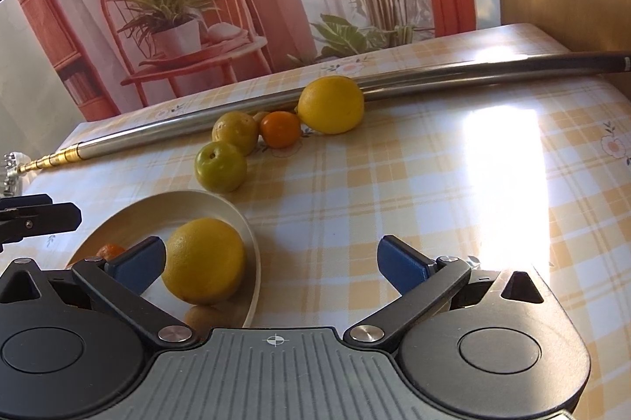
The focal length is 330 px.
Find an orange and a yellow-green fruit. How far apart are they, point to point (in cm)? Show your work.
Orange: pixel (280, 127), depth ~ 30.9 cm
Yellow-green fruit: pixel (234, 127), depth ~ 31.0 cm
Offset across the image ~ 4.4 cm
Depth offset = 31.0 - 30.9 = 0.1 cm
Total distance = sqrt(offset across the image**2 + depth offset**2) = sqrt(4.4**2 + 0.1**2) = 4.4 cm
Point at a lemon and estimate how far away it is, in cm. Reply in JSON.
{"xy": [205, 253], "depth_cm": 18.6}
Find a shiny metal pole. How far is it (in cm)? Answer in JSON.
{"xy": [430, 78], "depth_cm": 29.7}
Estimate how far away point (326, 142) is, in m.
0.308
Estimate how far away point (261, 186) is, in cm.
29.3
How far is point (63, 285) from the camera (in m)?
0.071
